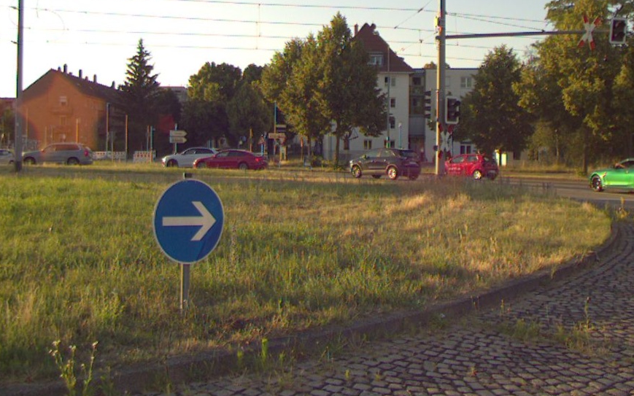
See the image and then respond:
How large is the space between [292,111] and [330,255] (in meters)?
53.5

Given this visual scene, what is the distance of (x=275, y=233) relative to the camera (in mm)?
8863

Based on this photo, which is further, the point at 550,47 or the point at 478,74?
the point at 478,74

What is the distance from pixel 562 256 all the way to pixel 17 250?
5.87 m

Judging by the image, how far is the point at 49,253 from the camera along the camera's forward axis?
689cm

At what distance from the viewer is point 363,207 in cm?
1304

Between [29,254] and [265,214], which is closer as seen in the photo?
[29,254]

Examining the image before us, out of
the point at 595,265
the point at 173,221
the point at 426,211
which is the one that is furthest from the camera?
the point at 426,211

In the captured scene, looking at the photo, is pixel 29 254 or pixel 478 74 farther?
pixel 478 74

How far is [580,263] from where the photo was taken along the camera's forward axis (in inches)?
337

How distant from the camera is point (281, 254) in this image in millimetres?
7548

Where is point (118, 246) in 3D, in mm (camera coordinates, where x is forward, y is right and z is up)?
(7391, -2064, -476)

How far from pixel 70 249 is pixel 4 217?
333cm

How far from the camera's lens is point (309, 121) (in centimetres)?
6096

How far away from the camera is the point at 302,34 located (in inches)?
2760

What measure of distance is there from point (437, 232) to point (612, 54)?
39.3 meters

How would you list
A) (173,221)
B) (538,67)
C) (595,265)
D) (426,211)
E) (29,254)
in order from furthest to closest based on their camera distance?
(538,67), (426,211), (595,265), (29,254), (173,221)

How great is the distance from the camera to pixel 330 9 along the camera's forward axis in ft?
192

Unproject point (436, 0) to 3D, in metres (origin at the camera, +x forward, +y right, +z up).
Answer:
(26.05, 4.33, 6.94)

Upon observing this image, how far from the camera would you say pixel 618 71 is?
43.6 metres

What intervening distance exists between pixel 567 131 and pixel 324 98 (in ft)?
70.8

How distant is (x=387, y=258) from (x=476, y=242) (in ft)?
7.01

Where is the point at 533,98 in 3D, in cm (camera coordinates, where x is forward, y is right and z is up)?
(4837, 1430, 640)
